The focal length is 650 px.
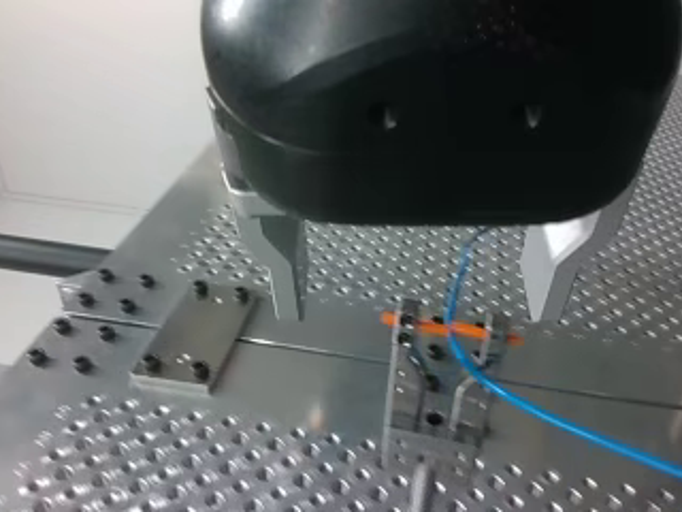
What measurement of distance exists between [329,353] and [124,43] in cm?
138.9

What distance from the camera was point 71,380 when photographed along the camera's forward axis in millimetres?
395

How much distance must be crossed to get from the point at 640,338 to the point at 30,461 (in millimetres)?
388

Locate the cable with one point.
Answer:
(593,434)

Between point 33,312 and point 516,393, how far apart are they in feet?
4.485

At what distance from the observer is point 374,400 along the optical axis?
0.387 meters

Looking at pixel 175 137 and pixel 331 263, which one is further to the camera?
pixel 175 137

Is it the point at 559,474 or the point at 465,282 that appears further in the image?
the point at 465,282

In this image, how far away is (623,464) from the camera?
1.152ft

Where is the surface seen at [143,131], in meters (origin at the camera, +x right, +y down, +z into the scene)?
(-0.507, -0.321, 1.709)

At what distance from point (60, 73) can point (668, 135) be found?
4.746 ft

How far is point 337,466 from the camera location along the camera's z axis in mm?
345

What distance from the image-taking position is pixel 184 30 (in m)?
1.534

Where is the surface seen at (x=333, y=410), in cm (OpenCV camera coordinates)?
(-0.4, 9.1, 37.9)

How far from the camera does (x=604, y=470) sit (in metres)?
0.347

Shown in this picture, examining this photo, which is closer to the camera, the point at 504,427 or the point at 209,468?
the point at 209,468

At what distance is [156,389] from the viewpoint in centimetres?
39.0

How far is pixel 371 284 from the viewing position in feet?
1.596
